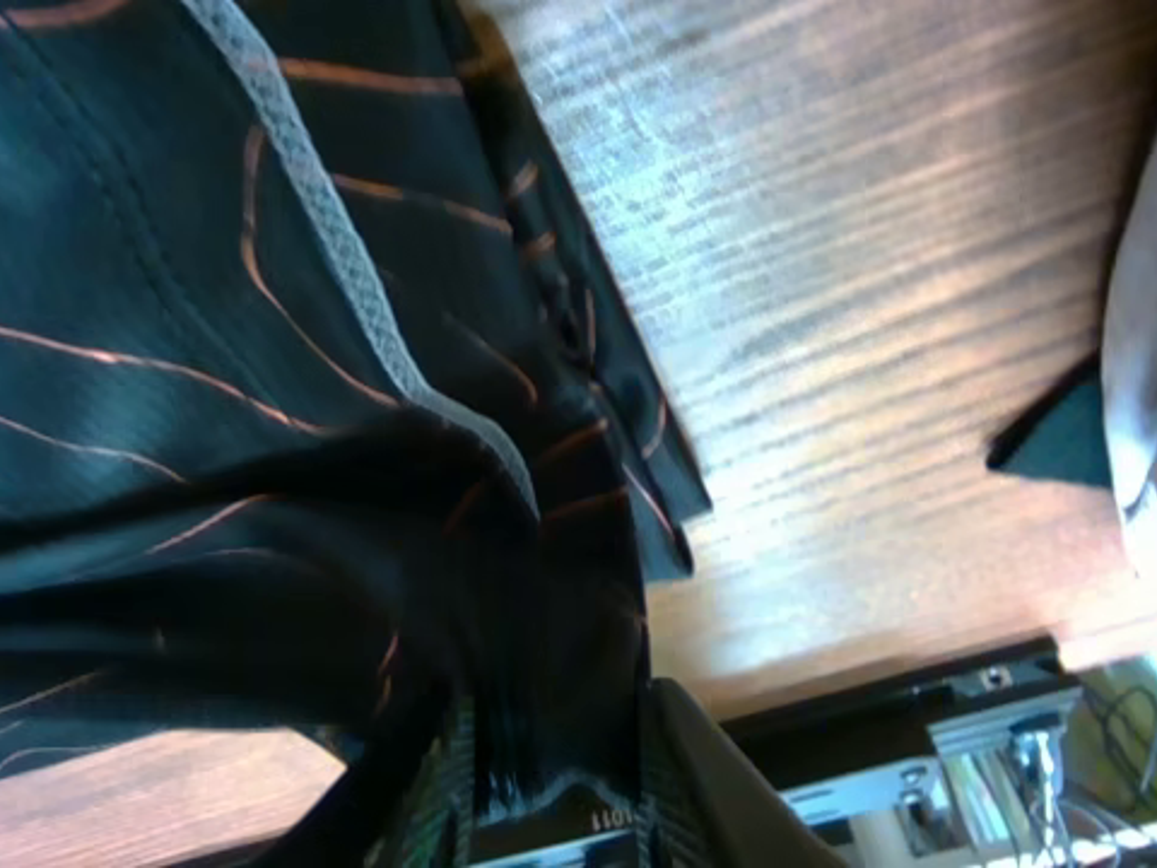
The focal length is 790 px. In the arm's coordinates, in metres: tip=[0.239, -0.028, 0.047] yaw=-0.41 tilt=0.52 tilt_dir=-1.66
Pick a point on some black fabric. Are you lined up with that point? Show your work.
Black fabric: at (141, 529)
Where the gripper would land: (503, 453)
Offset right in the picture ~ -0.056 m
Offset up in the picture ~ -0.008 m
Picture right, in the arm's axes = (cos(yaw), sin(yaw)) = (cos(-0.41), sin(-0.41)) = (0.917, -0.399)
Picture up, in the arm's axes = (-sin(yaw), cos(yaw)) = (0.399, 0.917)
Move = offset right * picture right + offset up * picture up = -0.056 * (0.917, -0.399) + (-0.008) * (0.399, 0.917) = (-0.055, 0.015) m
New position = tip + move = (0.239, -0.028) + (-0.055, 0.015) = (0.184, -0.013) m
Distance to move = sqrt((-0.055)**2 + 0.015**2) = 0.057 m
Lined up (within 0.02 m)? 0.057 >= 0.02, so no
